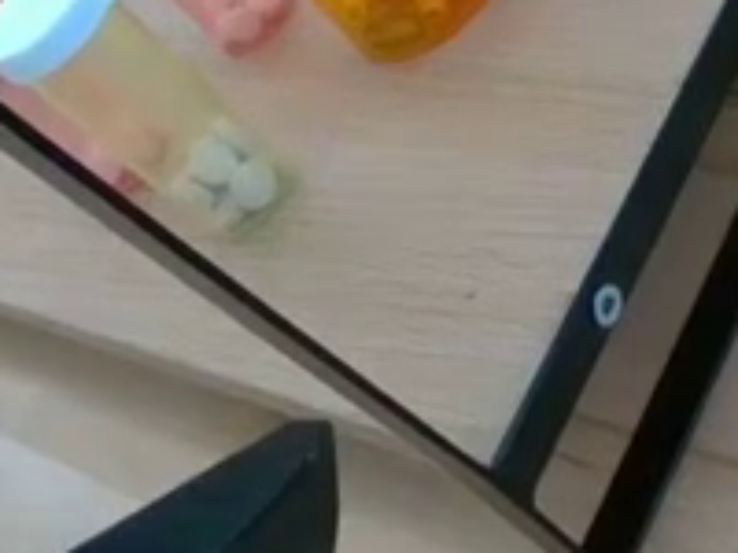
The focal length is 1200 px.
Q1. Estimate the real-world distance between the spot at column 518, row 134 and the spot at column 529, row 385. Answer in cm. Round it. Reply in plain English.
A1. Around 5 centimetres, point to point.

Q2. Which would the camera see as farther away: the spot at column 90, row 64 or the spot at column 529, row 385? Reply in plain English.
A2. I'd go with the spot at column 90, row 64.

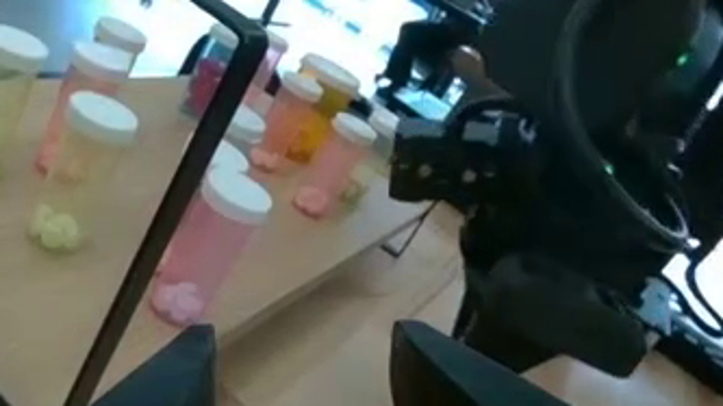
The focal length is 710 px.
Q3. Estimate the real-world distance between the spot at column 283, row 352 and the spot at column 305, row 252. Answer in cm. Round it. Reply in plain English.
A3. Around 6 centimetres, point to point.

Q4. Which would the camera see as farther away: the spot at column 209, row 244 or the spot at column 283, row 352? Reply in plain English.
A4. I'd go with the spot at column 283, row 352.

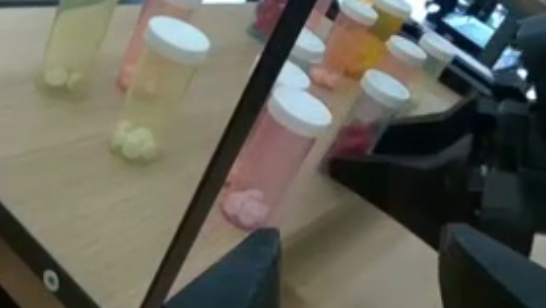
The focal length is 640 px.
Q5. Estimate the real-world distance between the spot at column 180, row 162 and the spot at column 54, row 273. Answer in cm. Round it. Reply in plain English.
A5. Around 9 centimetres, point to point.

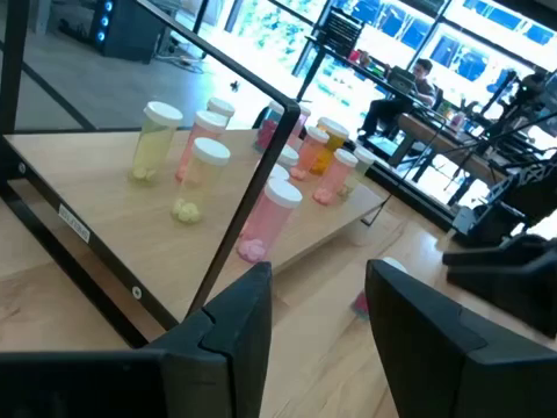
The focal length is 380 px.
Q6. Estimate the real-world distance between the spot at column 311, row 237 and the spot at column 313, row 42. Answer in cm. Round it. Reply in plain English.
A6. Around 332 centimetres, point to point.

